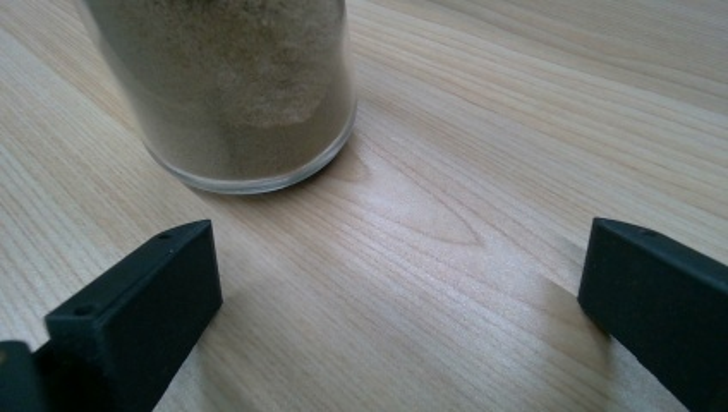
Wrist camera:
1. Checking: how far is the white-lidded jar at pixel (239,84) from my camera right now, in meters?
0.113
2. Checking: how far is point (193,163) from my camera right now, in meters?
0.138
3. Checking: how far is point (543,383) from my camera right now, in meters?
0.111
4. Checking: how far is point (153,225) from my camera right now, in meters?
0.146
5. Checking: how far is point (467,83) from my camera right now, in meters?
0.199
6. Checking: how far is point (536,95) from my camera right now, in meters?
0.193
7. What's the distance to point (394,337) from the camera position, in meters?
0.120
